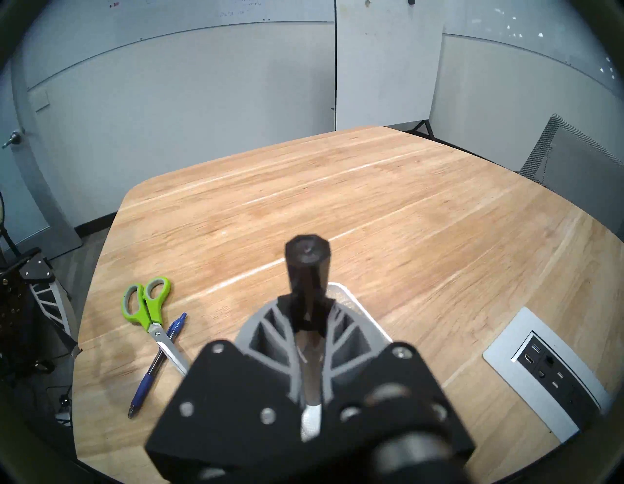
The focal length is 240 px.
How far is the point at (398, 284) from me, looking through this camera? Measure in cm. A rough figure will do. 34
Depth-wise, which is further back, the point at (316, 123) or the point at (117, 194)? point at (316, 123)
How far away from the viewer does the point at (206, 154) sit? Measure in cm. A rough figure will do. 179
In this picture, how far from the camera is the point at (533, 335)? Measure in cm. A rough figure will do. 25
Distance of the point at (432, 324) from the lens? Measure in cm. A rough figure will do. 28
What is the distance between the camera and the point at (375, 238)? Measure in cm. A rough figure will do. 41
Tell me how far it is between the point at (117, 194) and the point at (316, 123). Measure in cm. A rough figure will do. 174
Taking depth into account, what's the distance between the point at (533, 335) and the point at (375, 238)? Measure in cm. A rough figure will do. 27
